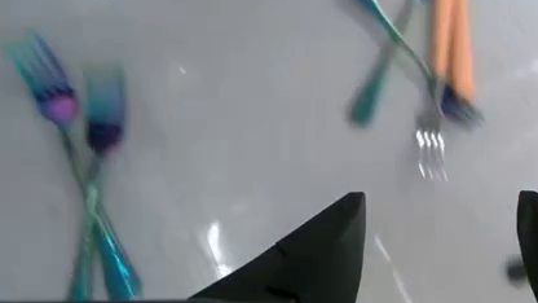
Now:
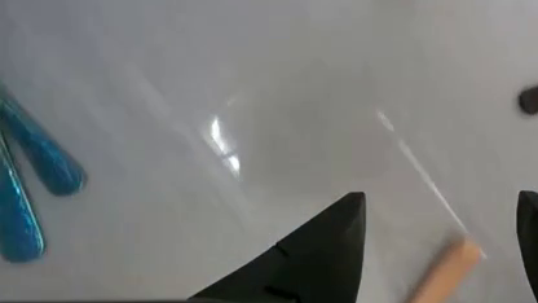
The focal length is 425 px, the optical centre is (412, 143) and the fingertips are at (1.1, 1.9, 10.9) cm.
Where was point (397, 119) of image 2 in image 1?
[396, 252]
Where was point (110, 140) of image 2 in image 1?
[169, 260]
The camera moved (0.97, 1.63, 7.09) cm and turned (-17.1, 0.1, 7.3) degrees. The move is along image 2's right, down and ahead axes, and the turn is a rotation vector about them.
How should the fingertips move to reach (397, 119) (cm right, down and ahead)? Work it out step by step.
Same point in image 1: (396, 252)
Lens distortion: small
With the camera's turn undone = (396, 252) rotated by (17.1, -0.1, -7.3) degrees = (401, 124)
Parallax in y = 124 − 119 = 5 px, too small to triangulate
Depth by eye ≈ 29.2 cm
Right of the camera = (x − centre x) × depth / focal length = (397 − 412) × 29.2 / 425 = -1.0 cm
Down from the camera = (y − centre y) × depth / focal length = (119 − 143) × 29.2 / 425 = -1.6 cm
From the fingertips = (right, down, depth) − fingertips = (-1.0, -1.6, 29.2) − (1.1, 1.9, 10.9) = (-2.1, -3.5, 18.3) cm
Between the fingers? no
